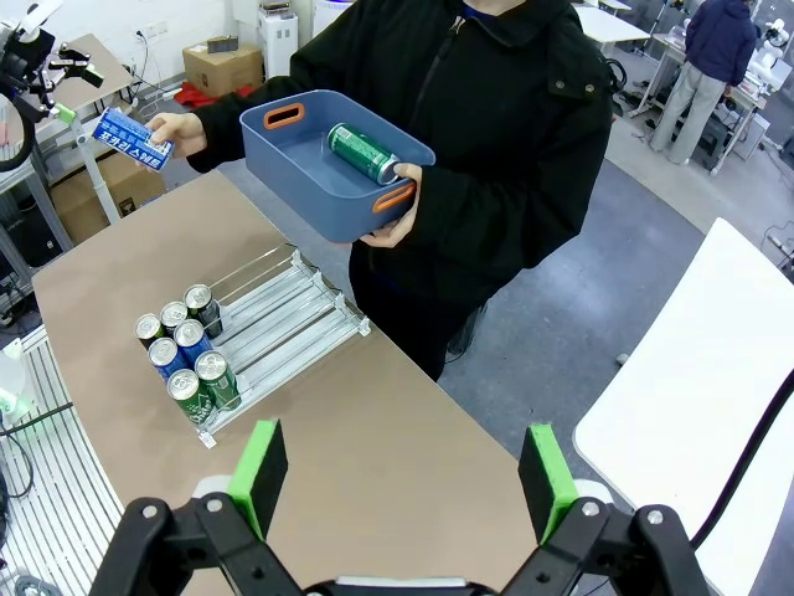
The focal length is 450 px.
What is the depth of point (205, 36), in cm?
294.9
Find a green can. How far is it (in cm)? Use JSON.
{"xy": [362, 152], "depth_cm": 68.0}
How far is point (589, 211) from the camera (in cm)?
254.2
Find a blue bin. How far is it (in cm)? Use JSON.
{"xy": [299, 174], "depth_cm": 58.4}
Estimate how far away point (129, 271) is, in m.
0.900
